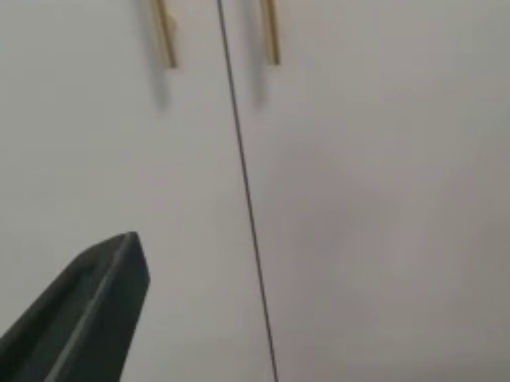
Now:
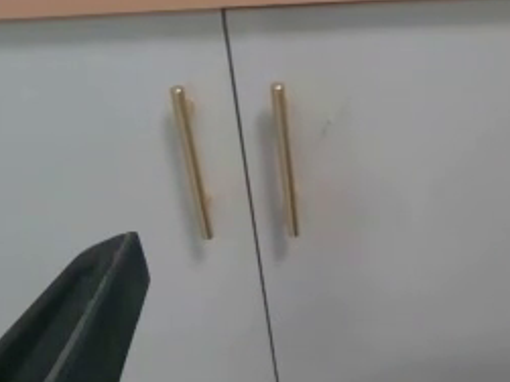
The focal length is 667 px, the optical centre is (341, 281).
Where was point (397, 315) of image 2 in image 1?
[397, 184]
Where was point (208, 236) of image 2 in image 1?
[172, 68]
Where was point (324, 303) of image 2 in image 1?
[312, 166]
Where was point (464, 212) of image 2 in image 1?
[477, 42]
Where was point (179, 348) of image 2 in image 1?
[146, 225]
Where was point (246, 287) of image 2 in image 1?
[221, 144]
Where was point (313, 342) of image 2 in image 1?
[301, 218]
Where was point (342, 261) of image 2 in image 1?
[333, 109]
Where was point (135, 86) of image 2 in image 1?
out of view
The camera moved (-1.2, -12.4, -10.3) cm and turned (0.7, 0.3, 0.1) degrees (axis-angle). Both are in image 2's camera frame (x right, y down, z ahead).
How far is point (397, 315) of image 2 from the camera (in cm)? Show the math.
Same point in image 1: (397, 184)
Lens distortion: small
With the camera's turn undone = (397, 184) rotated by (-0.7, -0.3, -0.1) degrees = (393, 192)
Parallax in y = 192 - 315 = -123 px
Pixels from centre = 192 - 281 = -89 px
Depth = (focal length * move down - pixels from centre * move ahead) / parallax = (667 * (-12.4) - (-89) * (-10.3)) / (-123) = (-8270.8 - 916.7) / (-123) = -9187.5 / (-123) = 74.7 cm
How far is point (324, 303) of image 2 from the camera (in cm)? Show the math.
Same point in image 1: (312, 166)
Lens distortion: small
With the camera's turn undone = (312, 166) rotated by (-0.7, -0.3, -0.1) degrees = (308, 174)
Parallax in y = 174 - 303 = -129 px
Pixels from centre = 174 - 281 = -107 px
Depth = (focal length * move down - pixels from centre * move ahead) / parallax = (667 * (-12.4) - (-107) * (-10.3)) / (-129) = (-8270.8 - 1102.1) / (-129) = -9372.9 / (-129) = 72.7 cm
